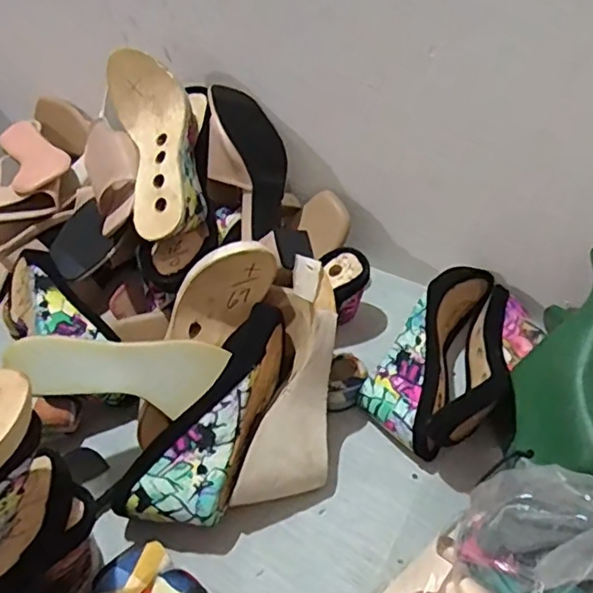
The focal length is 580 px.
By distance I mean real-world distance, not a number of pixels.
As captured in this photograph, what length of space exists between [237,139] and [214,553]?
0.428 m

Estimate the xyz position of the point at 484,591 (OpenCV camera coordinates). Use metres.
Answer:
(0.132, 0.207, 0.405)

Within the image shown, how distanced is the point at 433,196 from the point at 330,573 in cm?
39.7

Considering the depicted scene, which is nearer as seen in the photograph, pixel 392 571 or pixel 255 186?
pixel 392 571

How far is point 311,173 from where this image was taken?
28.90 inches

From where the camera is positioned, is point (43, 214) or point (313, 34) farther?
point (43, 214)

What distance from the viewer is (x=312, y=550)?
1.691 feet

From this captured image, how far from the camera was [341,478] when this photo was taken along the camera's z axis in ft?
1.845

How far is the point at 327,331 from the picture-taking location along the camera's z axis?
54.4 cm

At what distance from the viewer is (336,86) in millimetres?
609

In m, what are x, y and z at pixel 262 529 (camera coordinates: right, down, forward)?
(-0.031, 0.215, 0.532)

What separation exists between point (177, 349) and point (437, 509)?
29.2 centimetres

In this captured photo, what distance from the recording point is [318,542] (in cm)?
52.0

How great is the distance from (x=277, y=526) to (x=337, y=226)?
13.52 inches

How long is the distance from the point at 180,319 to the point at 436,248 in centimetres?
30.2

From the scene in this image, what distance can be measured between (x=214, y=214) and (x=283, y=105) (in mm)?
145

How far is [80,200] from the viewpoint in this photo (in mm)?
737

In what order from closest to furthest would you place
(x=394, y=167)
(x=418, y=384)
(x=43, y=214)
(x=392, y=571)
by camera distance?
(x=392, y=571), (x=418, y=384), (x=394, y=167), (x=43, y=214)

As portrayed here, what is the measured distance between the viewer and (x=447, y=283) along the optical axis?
63.5 cm

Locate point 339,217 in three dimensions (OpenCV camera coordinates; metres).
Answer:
(0.052, -0.096, 0.697)

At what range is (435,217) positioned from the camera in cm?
64.9

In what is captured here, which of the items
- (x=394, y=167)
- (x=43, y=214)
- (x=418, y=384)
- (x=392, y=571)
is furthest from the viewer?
(x=43, y=214)

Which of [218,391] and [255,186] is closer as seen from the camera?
[218,391]
